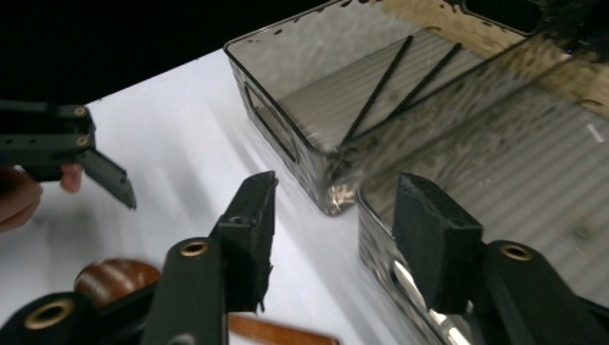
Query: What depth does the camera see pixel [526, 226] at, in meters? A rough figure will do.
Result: In camera coordinates, pixel [526, 226] has a depth of 0.21 m.
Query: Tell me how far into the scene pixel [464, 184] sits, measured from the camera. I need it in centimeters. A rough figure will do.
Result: The range from the camera to pixel [464, 184] is 24 cm.
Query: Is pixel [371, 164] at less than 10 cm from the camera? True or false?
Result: false
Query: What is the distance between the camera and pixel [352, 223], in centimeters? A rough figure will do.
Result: Pixel [352, 223] has a depth from the camera of 23 cm.
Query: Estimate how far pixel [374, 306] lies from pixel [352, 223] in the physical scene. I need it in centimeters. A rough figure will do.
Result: Straight-line distance, pixel [352, 223] to pixel [374, 306]: 6 cm.
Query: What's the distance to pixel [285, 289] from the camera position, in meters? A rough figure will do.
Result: The distance from the camera to pixel [285, 289] is 0.21 m.
